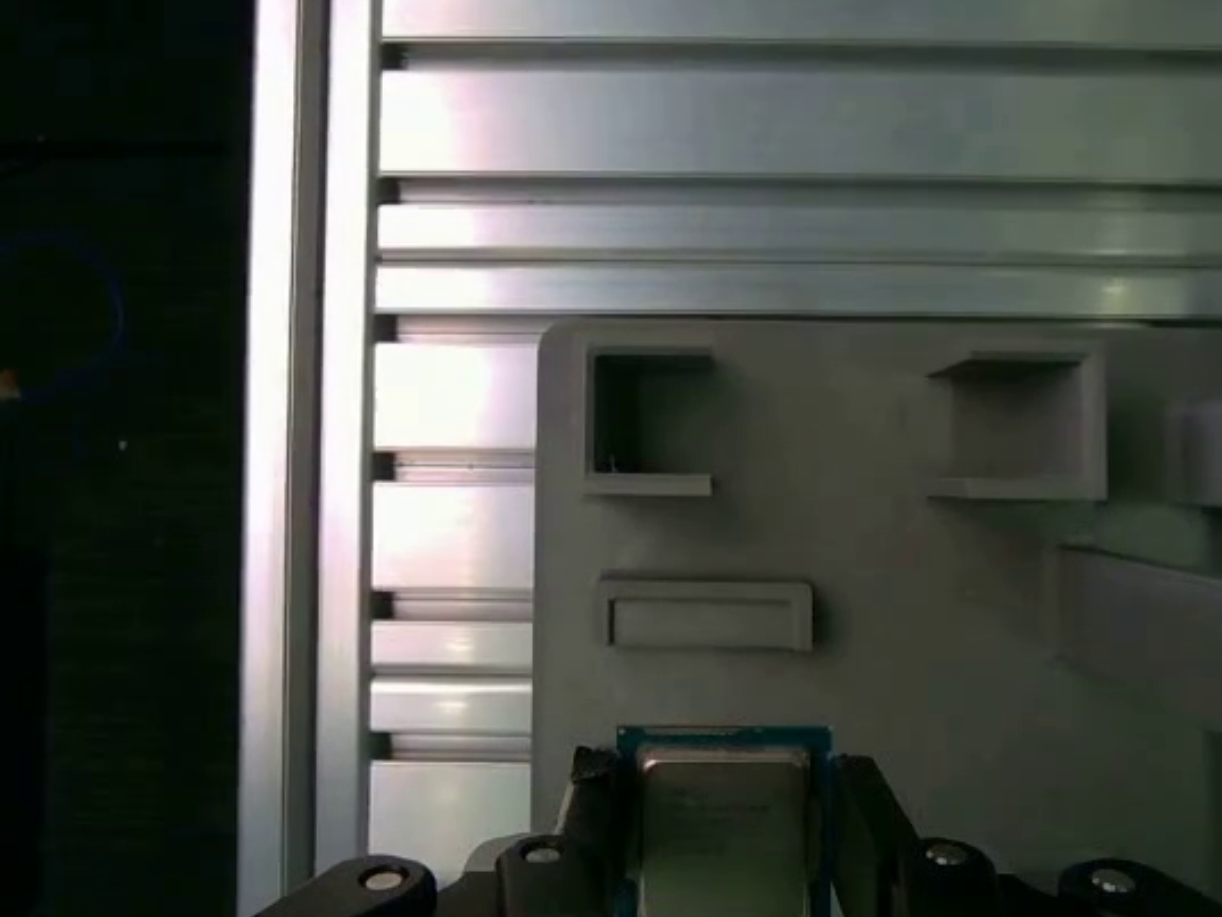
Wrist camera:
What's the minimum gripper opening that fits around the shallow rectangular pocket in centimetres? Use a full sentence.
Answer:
Edge to edge, the shallow rectangular pocket spans 1.9 cm.
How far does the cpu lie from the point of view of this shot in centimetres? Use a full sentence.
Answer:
The depth of the cpu is 15.0 cm.
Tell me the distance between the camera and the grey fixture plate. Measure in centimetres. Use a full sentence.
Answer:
The depth of the grey fixture plate is 25.0 cm.
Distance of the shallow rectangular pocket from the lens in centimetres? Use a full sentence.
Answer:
In this image, the depth of the shallow rectangular pocket is roughly 24.1 cm.
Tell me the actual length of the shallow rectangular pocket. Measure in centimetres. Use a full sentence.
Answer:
The span of the shallow rectangular pocket along its longest direction is 5.5 cm.
